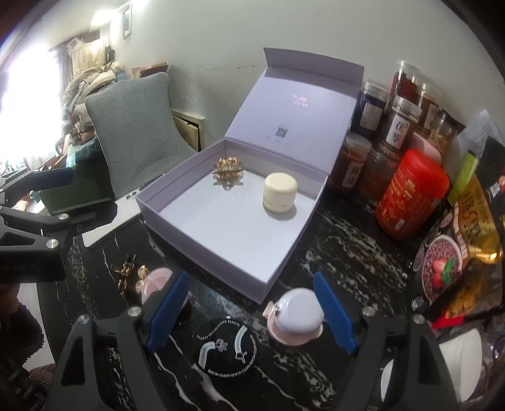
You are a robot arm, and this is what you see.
Q1. Can you see whether the pink Novo blush compact at x=156, y=281 or the cream jar is farther from the camera?
A1. The cream jar.

Q2. What's the distance to the open lilac gift box from the camera position? [centimetres]
A2. 21.2 cm.

Q3. Do you think the black round compact at x=226, y=351 or the red canister is closer to the camera?
A3. The black round compact.

Q4. How wide does the cream jar measure? [centimetres]
A4. 5.2 cm.

Q5. depth of the gold hair clip
[centimetres]
A5. 34.8 cm.

